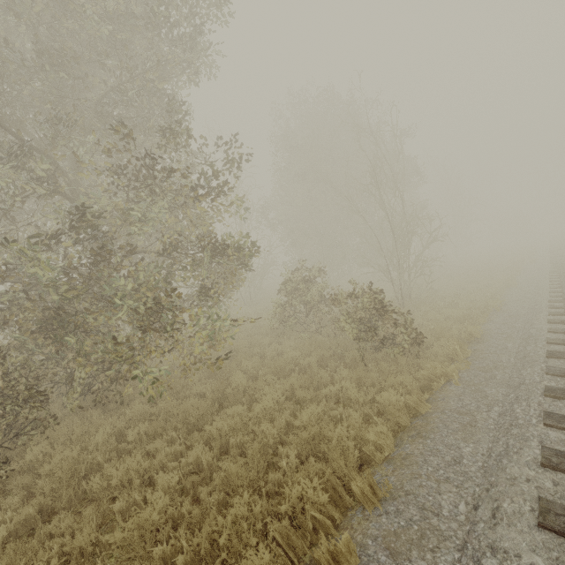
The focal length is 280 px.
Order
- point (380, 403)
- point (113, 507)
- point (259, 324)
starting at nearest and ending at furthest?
point (113, 507)
point (380, 403)
point (259, 324)

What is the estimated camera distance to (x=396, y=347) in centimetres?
866

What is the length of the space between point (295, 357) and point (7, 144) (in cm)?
884

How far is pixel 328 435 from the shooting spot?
503cm

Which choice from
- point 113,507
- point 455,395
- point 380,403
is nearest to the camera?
point 113,507

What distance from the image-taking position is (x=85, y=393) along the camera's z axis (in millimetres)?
7621

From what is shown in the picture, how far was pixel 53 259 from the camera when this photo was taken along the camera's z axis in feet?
30.1

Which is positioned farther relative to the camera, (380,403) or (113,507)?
(380,403)

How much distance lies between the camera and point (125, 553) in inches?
153

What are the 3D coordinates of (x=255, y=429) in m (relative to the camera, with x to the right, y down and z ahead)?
(-0.52, 2.86, 5.50)

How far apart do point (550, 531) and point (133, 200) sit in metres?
9.35

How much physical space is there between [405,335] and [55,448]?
8498 mm

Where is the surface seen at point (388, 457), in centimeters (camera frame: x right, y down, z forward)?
(174, 286, 462)

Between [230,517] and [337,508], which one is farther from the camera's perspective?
[337,508]

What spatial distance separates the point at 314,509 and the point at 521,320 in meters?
9.86

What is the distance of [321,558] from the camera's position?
9.45 feet

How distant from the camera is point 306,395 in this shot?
6.78 meters

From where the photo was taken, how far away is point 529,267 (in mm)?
20891

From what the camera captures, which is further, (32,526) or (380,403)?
(380,403)

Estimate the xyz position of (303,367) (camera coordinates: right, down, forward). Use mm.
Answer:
(640, 2629, 8719)

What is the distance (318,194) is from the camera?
866 inches

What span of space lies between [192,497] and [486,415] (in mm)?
5219

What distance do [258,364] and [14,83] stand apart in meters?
9.60
